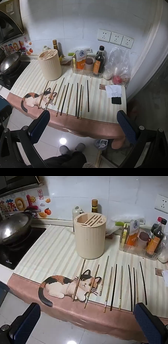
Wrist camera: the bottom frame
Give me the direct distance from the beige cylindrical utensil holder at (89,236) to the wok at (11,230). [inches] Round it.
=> 20 in
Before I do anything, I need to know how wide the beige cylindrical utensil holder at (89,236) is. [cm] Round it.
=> 14 cm
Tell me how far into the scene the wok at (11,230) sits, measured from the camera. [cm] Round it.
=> 56 cm
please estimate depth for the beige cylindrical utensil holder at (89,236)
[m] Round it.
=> 0.46 m
